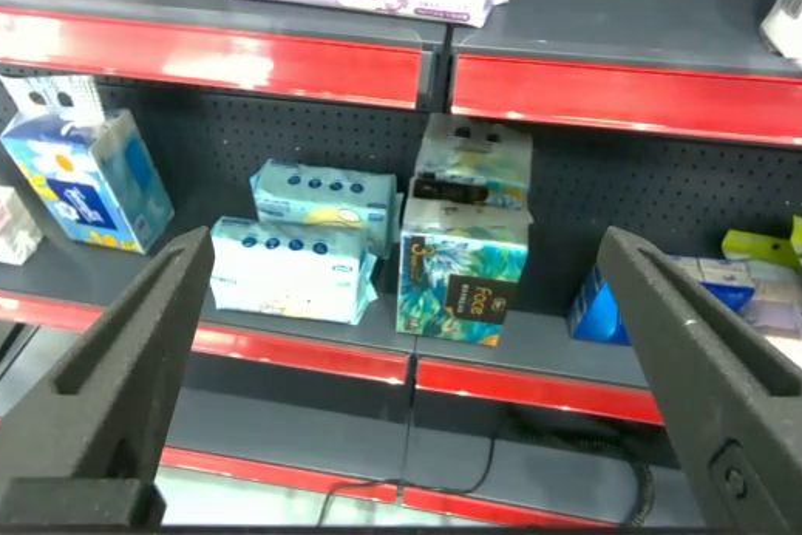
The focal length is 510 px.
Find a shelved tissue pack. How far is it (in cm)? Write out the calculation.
Position in the image: (291, 271)
Edge pixels: (289, 316), (298, 225)
Size in the image = √((298 - 289)² + (316 - 225)²) = 91 px
Real size ≈ 11.7 cm
Depth = focal length · real size / size in the image = 510 · 11.7 / 91 = 65.6 cm
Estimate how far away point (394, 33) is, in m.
0.36
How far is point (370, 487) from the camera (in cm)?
90.0
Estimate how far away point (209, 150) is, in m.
0.81
